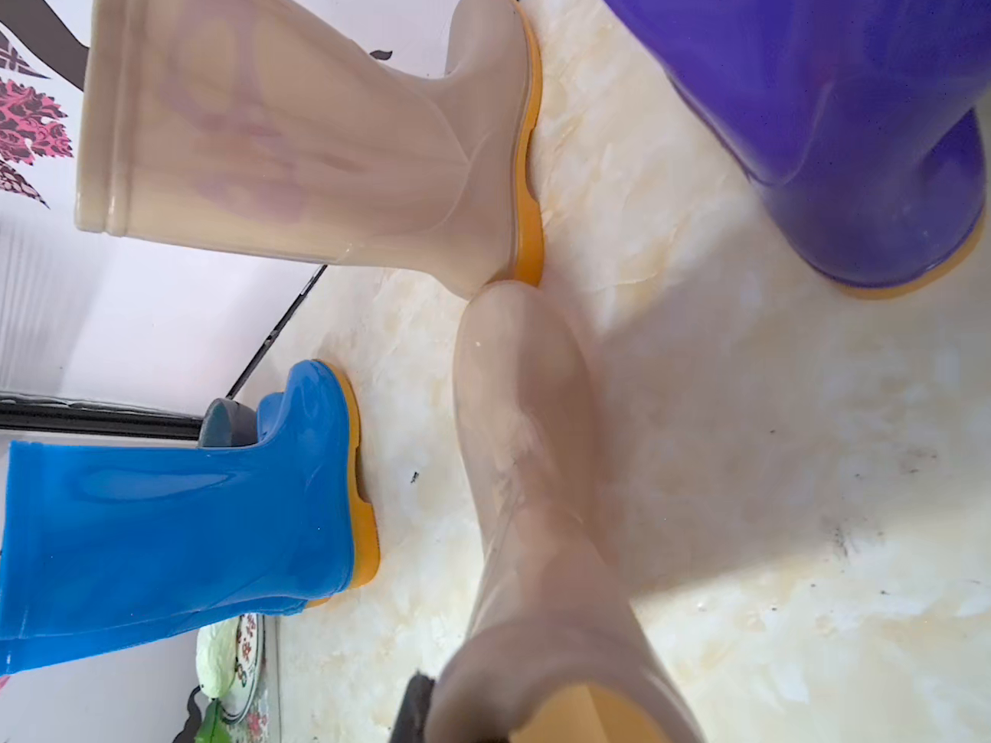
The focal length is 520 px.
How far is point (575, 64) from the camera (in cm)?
36.9
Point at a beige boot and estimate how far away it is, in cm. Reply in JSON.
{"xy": [259, 142], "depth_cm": 25.1}
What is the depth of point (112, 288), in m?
0.654
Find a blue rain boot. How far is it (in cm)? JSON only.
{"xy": [157, 541], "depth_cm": 37.1}
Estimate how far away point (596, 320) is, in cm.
33.5
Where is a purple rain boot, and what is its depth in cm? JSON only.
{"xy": [835, 69], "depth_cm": 12.2}
